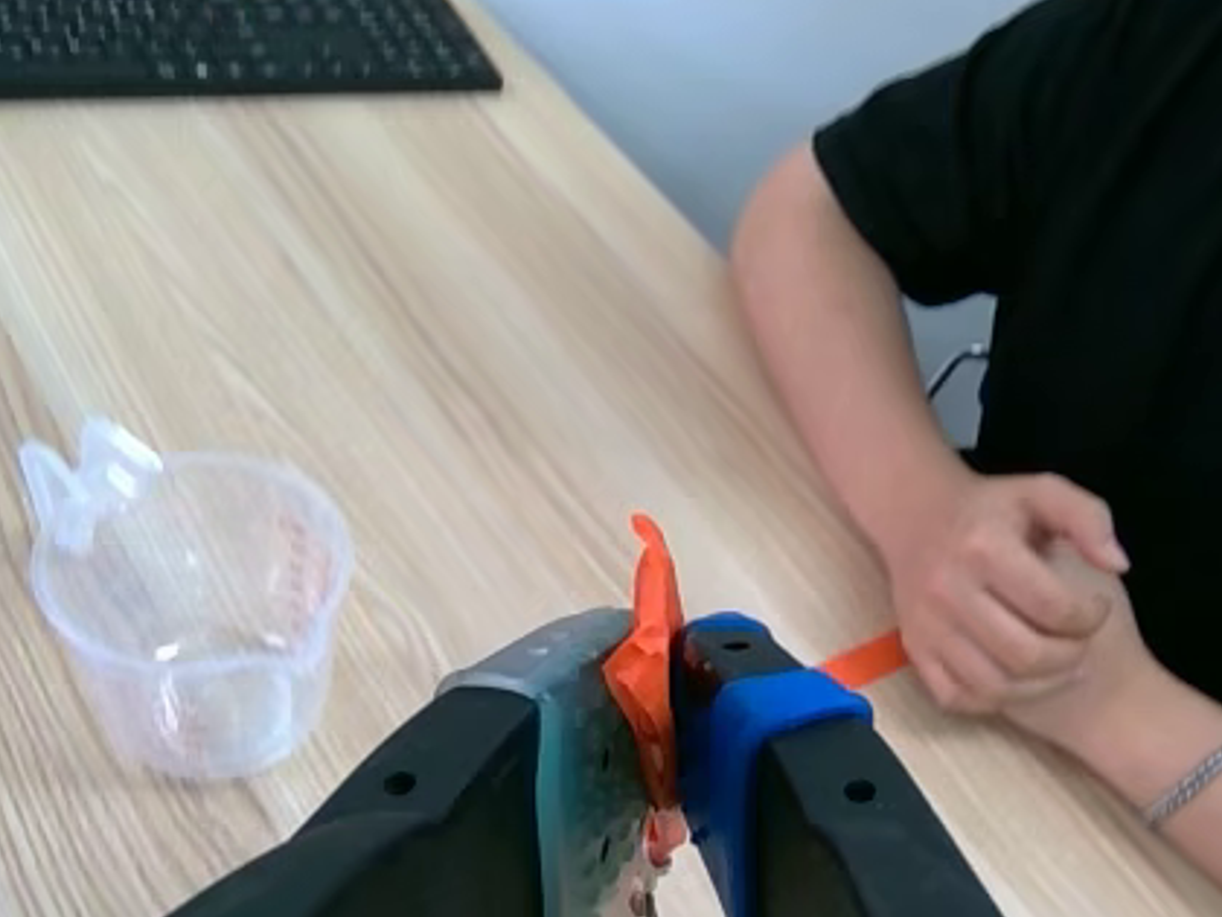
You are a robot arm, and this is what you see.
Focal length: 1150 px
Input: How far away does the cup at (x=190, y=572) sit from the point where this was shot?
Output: 413 mm
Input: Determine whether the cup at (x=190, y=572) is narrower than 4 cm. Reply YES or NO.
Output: NO
